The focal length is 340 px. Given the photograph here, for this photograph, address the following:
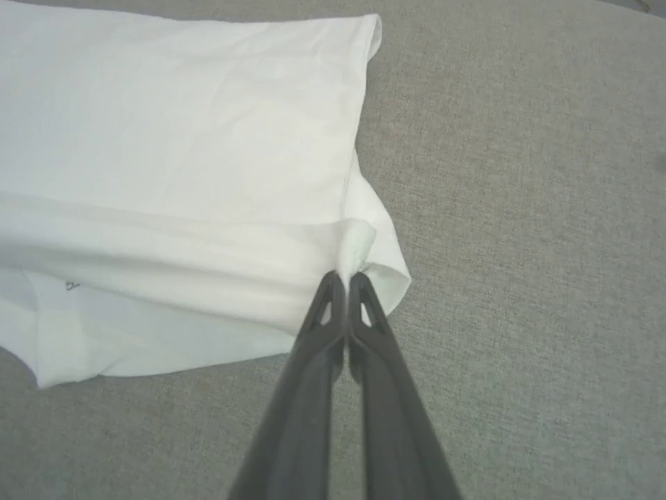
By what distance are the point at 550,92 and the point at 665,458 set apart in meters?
0.20

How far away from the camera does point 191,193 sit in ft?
0.53

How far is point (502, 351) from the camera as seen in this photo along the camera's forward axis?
0.15m

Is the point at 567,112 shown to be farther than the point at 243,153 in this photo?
Yes

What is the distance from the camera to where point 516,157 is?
0.19 metres

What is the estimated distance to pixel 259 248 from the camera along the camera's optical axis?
14.3 centimetres

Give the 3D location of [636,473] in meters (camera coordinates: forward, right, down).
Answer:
(0.134, 0.124, 0.091)

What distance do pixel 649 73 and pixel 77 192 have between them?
0.36 metres

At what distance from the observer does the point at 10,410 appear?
14.7 cm

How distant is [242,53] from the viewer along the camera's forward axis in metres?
0.19

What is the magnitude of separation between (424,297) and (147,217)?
0.13 meters

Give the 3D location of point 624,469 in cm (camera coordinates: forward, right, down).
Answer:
(13.5, 11.9, 9.0)

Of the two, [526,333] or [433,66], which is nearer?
[526,333]

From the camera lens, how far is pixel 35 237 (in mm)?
148

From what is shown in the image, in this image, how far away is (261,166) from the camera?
0.542 feet

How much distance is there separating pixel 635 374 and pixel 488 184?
0.361 feet

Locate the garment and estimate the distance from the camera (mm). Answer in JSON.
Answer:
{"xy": [131, 139], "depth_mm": 175}
